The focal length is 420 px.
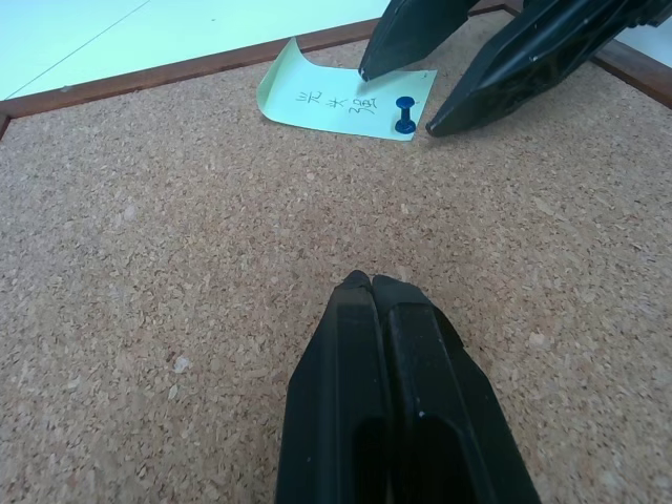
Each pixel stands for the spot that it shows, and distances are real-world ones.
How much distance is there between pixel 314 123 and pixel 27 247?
0.113m

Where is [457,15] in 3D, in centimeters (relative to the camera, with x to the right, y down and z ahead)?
(5.0, -10.2, 17.3)

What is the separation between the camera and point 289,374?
9.9 centimetres

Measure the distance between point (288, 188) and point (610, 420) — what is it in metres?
0.111

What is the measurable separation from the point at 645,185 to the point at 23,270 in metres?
0.199

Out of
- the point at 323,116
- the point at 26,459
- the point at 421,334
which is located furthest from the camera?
the point at 323,116

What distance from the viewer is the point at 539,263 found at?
113mm

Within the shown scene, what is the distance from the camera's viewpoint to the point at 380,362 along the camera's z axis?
0.214 ft

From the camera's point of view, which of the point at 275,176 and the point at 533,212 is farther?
the point at 275,176

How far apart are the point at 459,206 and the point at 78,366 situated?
0.117 metres

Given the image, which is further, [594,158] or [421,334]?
[594,158]

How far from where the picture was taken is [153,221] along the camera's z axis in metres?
0.140

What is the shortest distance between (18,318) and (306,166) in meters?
0.102

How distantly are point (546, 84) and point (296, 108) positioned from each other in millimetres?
97

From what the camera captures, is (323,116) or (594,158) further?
(323,116)

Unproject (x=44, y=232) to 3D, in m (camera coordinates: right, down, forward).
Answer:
(-0.103, -0.008, 0.142)

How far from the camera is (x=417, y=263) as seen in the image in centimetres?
11.7

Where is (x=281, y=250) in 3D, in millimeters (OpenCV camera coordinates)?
(-17, -2, 125)

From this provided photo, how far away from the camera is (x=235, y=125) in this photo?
17.6cm

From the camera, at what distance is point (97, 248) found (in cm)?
13.4

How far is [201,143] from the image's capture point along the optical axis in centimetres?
16.9

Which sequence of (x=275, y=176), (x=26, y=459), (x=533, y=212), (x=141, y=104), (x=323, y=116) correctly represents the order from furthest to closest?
(x=141, y=104)
(x=323, y=116)
(x=275, y=176)
(x=533, y=212)
(x=26, y=459)

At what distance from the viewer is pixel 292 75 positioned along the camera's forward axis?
198 millimetres
